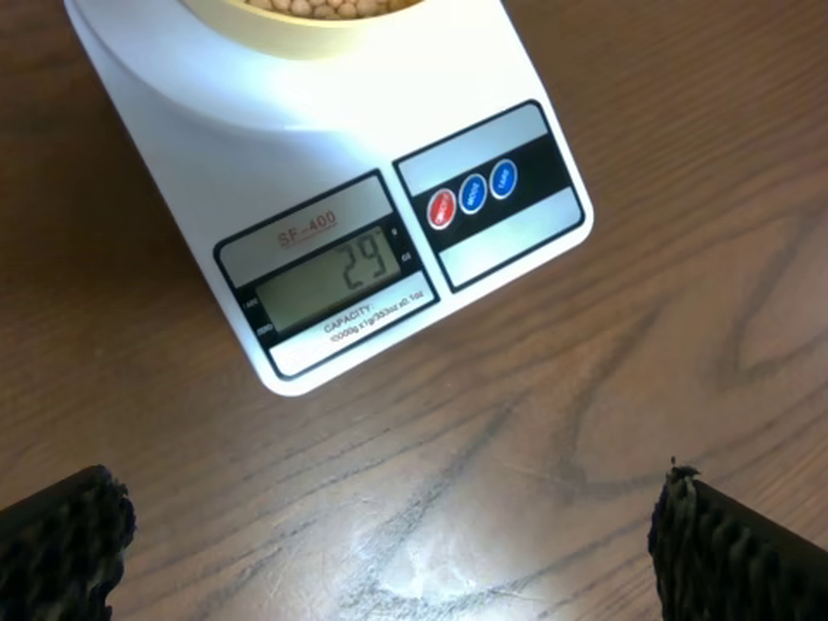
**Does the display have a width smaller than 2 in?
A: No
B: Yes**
B

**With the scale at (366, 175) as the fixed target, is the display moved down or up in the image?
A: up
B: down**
A

